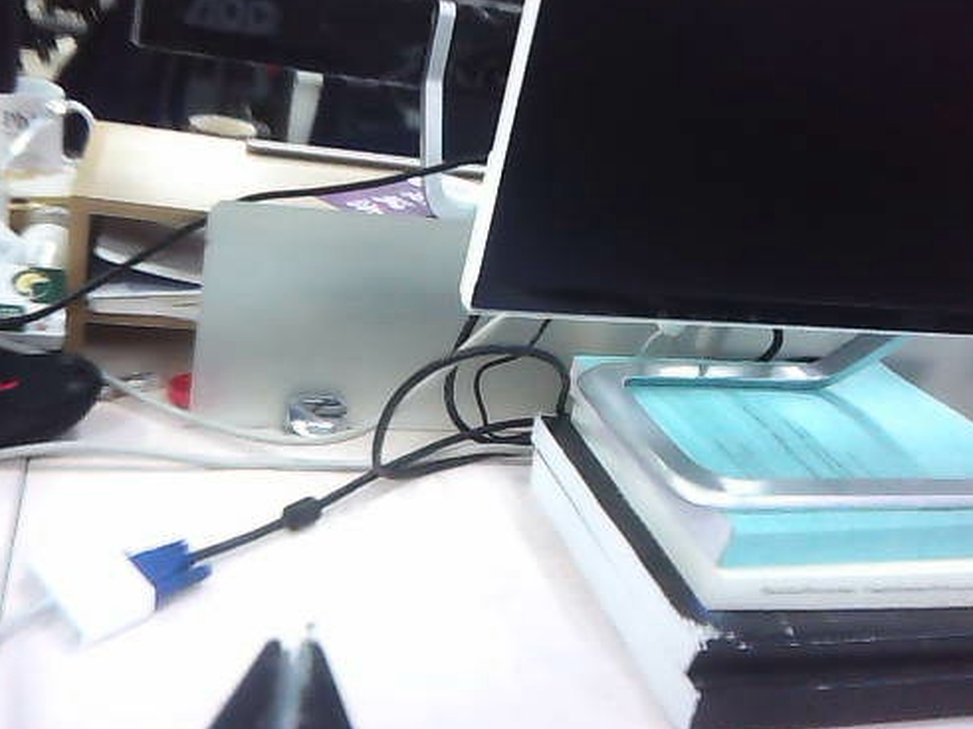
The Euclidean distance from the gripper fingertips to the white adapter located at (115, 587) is thirty-nine centimetres.
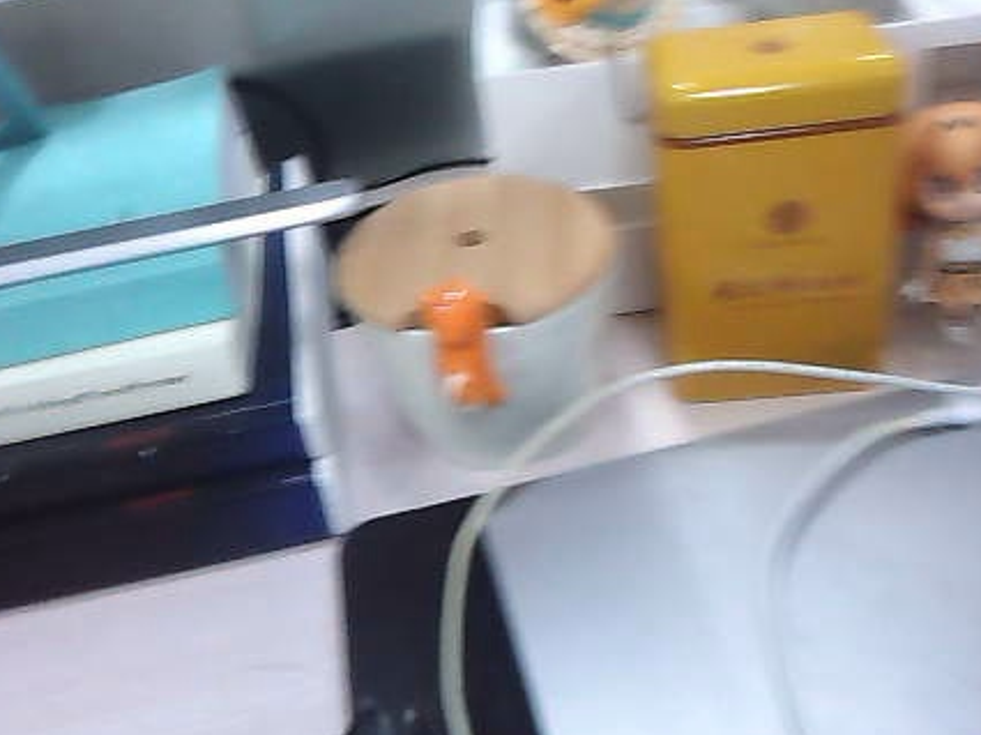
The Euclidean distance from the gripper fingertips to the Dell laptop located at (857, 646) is twenty-three centimetres.
